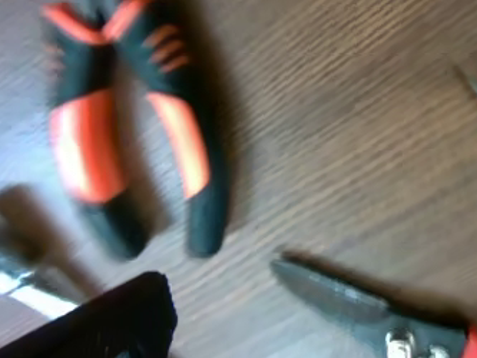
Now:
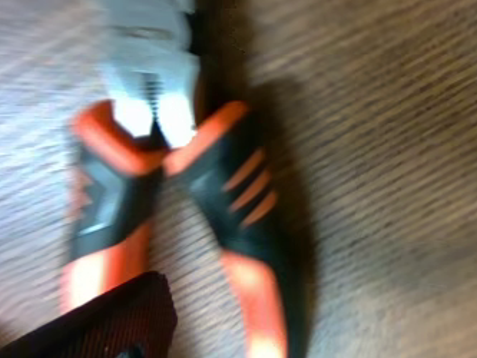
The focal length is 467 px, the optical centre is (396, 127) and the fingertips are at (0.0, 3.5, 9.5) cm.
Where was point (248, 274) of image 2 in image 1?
[170, 106]
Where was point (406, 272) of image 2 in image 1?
[293, 114]
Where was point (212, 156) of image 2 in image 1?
[137, 26]
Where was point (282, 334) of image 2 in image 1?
[202, 153]
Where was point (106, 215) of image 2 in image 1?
[74, 75]
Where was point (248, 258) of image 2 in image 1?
[168, 95]
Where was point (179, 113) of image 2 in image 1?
[113, 1]
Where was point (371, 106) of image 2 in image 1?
out of view
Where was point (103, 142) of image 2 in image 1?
[64, 21]
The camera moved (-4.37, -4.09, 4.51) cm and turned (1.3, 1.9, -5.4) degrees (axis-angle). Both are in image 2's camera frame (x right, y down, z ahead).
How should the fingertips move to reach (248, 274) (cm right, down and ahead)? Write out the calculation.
In image 1: (170, 106)
Lens distortion: small
With the camera's turn undone = (170, 106) rotated by (-1.3, -1.9, 5.4) degrees = (153, 94)
Disparity in y = 94 - 274 = -180 px
Pixels from centre = 94 - 127 = -33 px
Depth = (focal length * move down - pixels from centre * move ahead) / disparity = (467 * (-4.09) - (-33) * 4.51) / (-180) = (-1910.03 - (-148.83)) / (-180) = -1761.2 / (-180) = 9.8 cm
Right of the camera = (x - centre x) * depth / focal length = (248 - 396) * 9.8 / 467 = -3.1 cm
Down from the camera = (y - centre y) * depth / focal length = (274 - 127) * 9.8 / 467 = 3.1 cm
From the fingertips = (right, down, depth) - fingertips = (-3.1, 3.1, 9.8) - (0.0, 3.5, 9.5) = (-3.1, -0.4, 0.3) cm
Between the fingers? maybe
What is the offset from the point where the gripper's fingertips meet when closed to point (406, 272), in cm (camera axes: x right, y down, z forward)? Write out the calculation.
In image 1: (293, 114)
Lens distortion: small
With the camera's turn undone = (293, 114) rotated by (-1.3, -1.9, 5.4) degrees = (278, 114)
Disparity in y = 114 - 272 = -158 px
Pixels from centre = 114 - 127 = -13 px
Depth = (focal length * move down - pixels from centre * move ahead) / disparity = (467 * (-4.09) - (-13) * 4.51) / (-158) = (-1910.03 - (-58.63)) / (-158) = -1851.4 / (-158) = 11.7 cm
Right of the camera = (x - centre x) * depth / focal length = (406 - 396) * 11.7 / 467 = 0.3 cm
Down from the camera = (y - centre y) * depth / focal length = (272 - 127) * 11.7 / 467 = 3.6 cm
From the fingertips = (right, down, depth) - fingertips = (0.3, 3.6, 11.7) - (0.0, 3.5, 9.5) = (0.3, 0.1, 2.2) cm
Between the fingers? no
